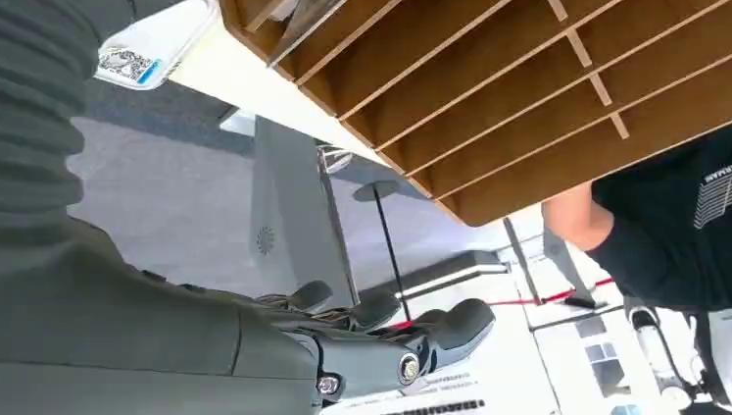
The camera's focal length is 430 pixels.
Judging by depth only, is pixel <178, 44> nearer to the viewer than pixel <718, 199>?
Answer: Yes
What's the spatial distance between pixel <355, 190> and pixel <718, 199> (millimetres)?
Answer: 1990 millimeters
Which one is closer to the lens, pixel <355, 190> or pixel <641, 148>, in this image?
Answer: Pixel <641, 148>
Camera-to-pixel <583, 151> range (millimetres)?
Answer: 215 millimeters
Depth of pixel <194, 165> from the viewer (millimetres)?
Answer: 1909 millimeters
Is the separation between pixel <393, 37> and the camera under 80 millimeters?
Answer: No
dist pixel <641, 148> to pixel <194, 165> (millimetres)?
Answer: 1939 millimeters
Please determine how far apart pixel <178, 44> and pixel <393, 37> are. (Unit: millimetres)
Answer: 109 millimeters
